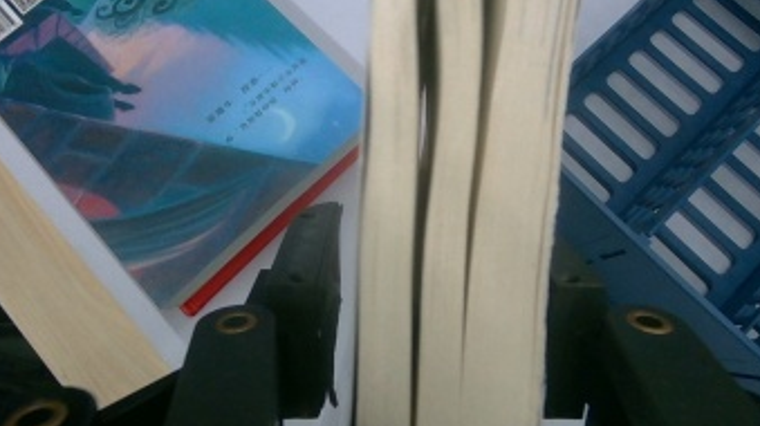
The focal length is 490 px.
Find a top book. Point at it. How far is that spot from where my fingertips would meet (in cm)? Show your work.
Where the fingertips would meet: pixel (405, 237), depth: about 11.2 cm
Top book: pixel (178, 106), depth: about 28.9 cm
Ahead = object depth - fingertip depth = 28.9 - 11.2 = 17.7 cm
Right of the fingertips: about -12.1 cm
Down from the fingertips: about -6.7 cm
Straight-line distance = sqrt(ahead^2 + right^2 + down^2) = sqrt(17.7^2 + (-12.1)^2 + (-6.7)^2) = 22.5 cm
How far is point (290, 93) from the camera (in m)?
0.289
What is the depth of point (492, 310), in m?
0.064
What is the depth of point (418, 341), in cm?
6.7
